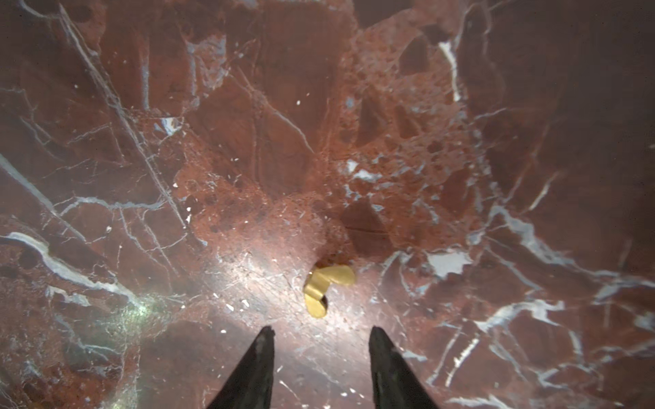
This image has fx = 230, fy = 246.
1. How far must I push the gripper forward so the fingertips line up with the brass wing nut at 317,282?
Around 1.2 in.
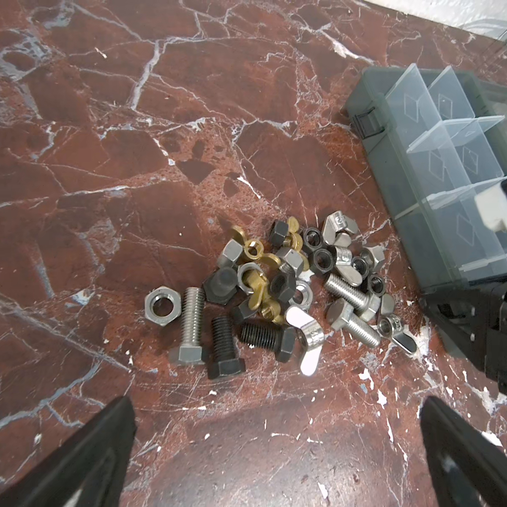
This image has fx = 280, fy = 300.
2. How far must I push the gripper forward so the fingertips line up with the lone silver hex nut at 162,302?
Around 4.3 in.
